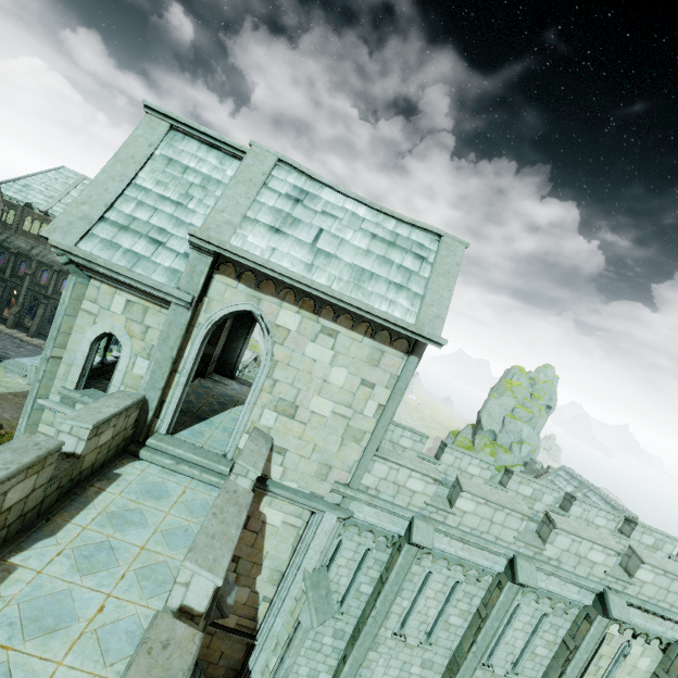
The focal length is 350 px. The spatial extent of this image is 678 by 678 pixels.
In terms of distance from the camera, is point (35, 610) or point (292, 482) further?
point (292, 482)

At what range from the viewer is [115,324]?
9.22 metres

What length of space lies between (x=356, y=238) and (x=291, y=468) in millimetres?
6719

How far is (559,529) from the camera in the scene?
10.5m

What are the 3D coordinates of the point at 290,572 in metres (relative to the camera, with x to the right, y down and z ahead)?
(-1.42, 6.88, 10.25)

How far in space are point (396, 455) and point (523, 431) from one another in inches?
1747

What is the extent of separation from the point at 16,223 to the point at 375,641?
55904 mm

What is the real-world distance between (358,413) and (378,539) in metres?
4.15

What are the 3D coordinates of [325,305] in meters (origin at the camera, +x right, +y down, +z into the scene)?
(-0.36, -0.90, 9.34)

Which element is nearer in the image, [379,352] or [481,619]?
[379,352]

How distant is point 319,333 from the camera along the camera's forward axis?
948 cm

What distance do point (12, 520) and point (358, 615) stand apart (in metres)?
9.78

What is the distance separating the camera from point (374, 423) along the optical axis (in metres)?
9.88

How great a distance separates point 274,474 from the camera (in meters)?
9.97

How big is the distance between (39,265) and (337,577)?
5032 centimetres

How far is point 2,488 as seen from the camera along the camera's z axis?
506cm

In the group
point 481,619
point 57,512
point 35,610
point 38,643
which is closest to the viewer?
point 38,643

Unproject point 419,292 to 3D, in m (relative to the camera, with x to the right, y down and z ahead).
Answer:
(2.17, -1.24, 9.29)

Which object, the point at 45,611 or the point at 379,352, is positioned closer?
the point at 45,611

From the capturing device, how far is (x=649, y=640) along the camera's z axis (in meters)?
11.4

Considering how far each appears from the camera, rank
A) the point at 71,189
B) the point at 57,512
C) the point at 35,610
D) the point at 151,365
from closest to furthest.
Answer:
the point at 35,610, the point at 57,512, the point at 151,365, the point at 71,189

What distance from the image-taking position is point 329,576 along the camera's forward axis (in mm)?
10680

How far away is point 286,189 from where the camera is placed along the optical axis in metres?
9.38
